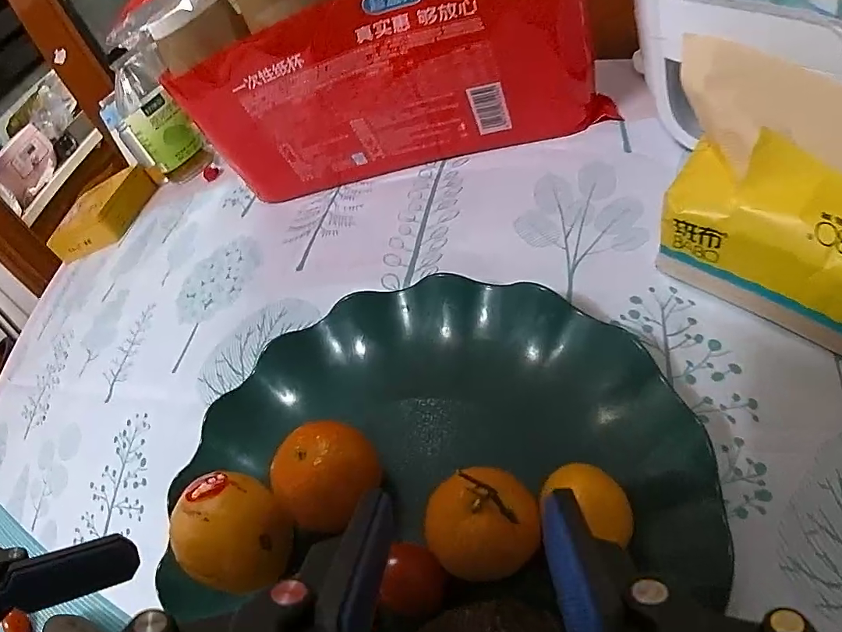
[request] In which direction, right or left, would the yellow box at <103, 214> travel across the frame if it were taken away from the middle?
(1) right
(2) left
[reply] 2
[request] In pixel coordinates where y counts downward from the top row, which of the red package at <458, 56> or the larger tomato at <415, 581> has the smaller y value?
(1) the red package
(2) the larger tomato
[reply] 1
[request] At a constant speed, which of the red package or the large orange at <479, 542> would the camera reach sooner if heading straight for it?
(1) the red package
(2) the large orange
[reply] 2
